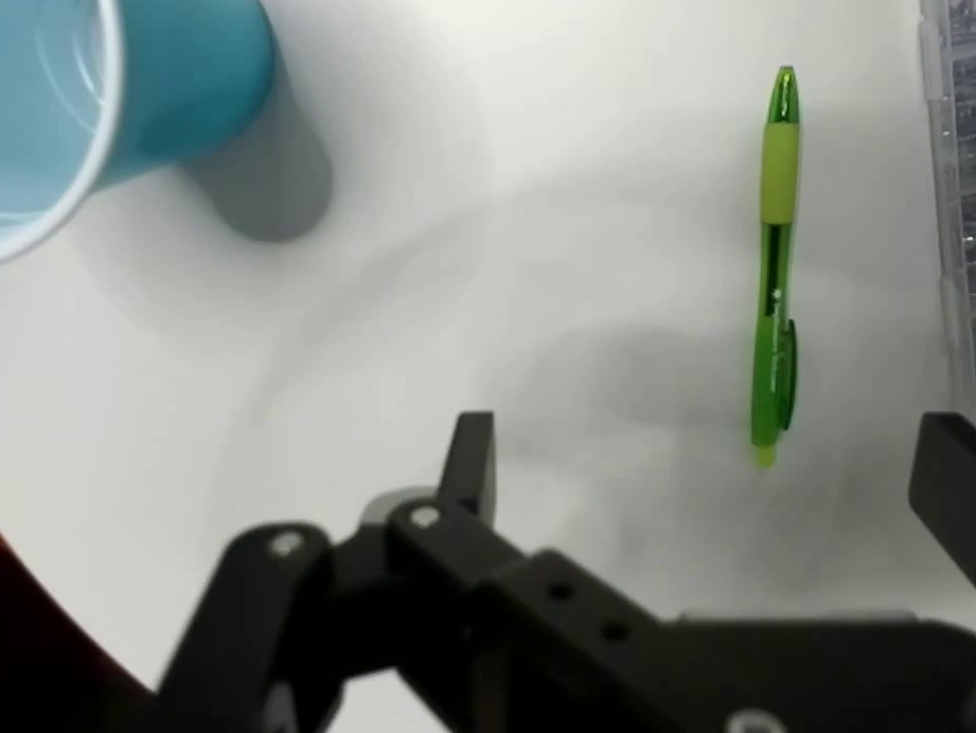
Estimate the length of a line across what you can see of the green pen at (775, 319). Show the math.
Real span ≈ 13.5 cm
Edge pixels: (770, 464), (786, 65)
Span in pixels = sqrt((786 - 770)^2 + (464 - 65)^2) = 399 px
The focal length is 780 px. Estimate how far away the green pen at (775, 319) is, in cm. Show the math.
Distance = focal length * real span / span in pixels = 780 * 13.5 / 399 = 26.4 cm
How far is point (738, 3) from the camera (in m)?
0.236
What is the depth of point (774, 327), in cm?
26.0
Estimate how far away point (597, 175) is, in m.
0.253
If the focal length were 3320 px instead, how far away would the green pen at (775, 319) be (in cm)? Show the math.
Distance = focal length * real span / span in pixels = 3320 * 13.5 / 399 = 112.3 cm
